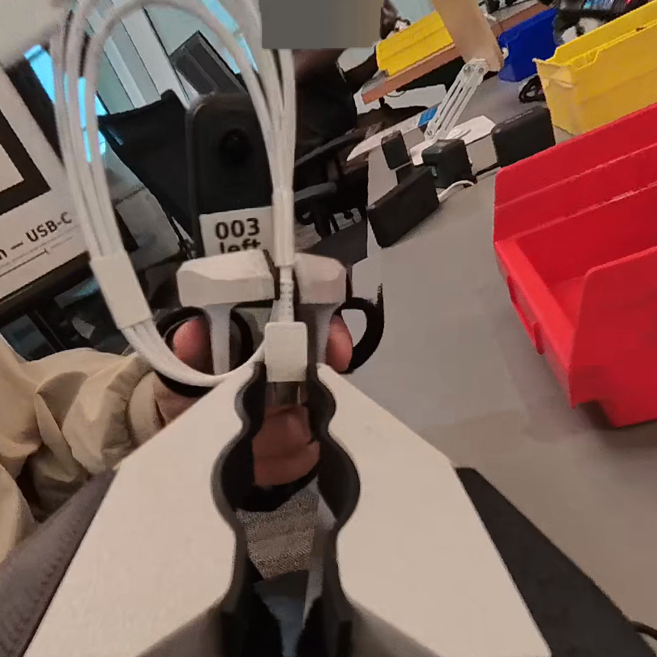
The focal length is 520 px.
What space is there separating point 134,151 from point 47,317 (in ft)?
2.46

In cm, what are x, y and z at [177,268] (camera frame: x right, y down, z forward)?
(-5.8, -2.1, 19.6)

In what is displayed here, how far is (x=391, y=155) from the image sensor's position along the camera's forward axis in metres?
1.22

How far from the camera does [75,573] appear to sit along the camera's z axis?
6.7 cm

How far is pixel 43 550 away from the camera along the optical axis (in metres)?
0.07

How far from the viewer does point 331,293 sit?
6.65 inches

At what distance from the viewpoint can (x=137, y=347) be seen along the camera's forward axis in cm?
13.9

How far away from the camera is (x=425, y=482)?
0.09 m

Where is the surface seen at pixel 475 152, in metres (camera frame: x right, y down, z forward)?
(0.258, -0.303, 1.036)

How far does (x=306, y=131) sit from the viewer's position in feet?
7.25

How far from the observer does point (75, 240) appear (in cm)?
56.8

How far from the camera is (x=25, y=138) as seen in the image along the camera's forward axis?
540 mm

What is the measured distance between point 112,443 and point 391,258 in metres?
0.45

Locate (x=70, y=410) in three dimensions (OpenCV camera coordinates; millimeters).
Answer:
(-195, 63, 368)
